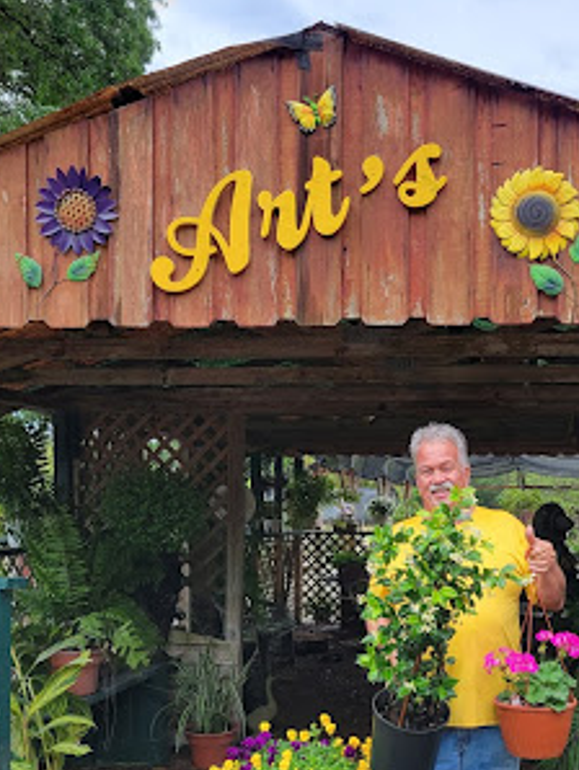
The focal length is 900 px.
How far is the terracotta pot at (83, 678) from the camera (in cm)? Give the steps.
Edge pixels: (50, 661), (102, 661)
True span ≈ 25.5 cm
Span in pixels = 102 - 50 = 52 px
Distance = focal length × true span / span in pixels = 900 × 25.5 / 52 = 441.3 cm
